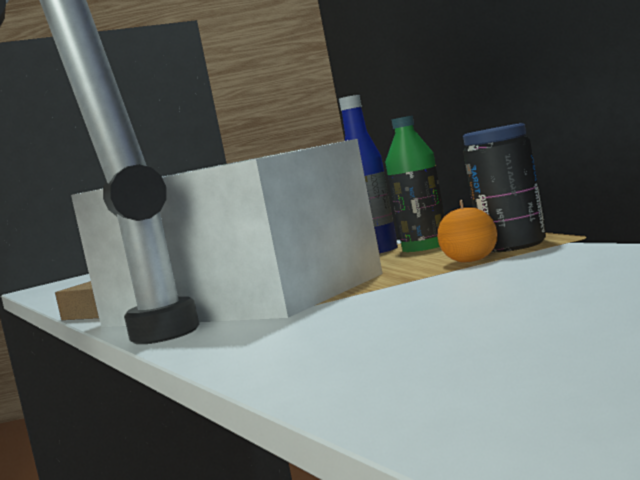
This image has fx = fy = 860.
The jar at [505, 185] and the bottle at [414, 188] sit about 178 millimeters from each other.
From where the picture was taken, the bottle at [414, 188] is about 1190 millimeters away.
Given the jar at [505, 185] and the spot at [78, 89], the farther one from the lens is the jar at [505, 185].
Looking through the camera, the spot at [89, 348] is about 1066 millimeters away.
